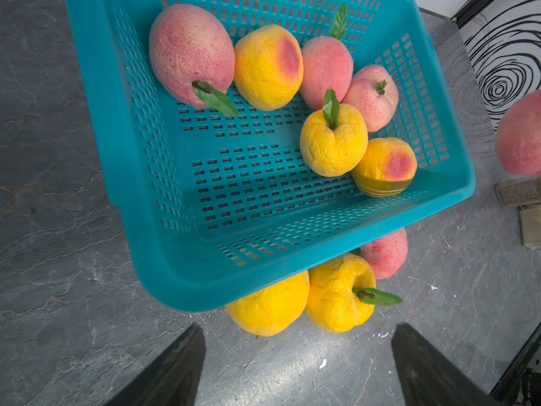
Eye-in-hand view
Input: How far left/right must the TCP travel to sit in line with the turquoise basket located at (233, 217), in cm? Roughly is fine. Positive means right.
Output: -7
Input: How far left/right must the TCP travel to sit in line with the pink peach located at (190, 45), in cm? Roughly is fine. Positive means right.
Output: -8
Input: Would the jaws have to travel up or down in the wrist-cam image to be aimed directly at the pink peach located at (190, 45)?
Output: up
Input: 10 centimeters forward along the gripper axis — would that still leave it short of the pink peach located at (190, 45)? Reply YES or NO.
Output: YES
Input: If we only count the gripper's forward direction, how far is the turquoise basket from the fingertips, in cm? Roughly is fine.
Output: 14
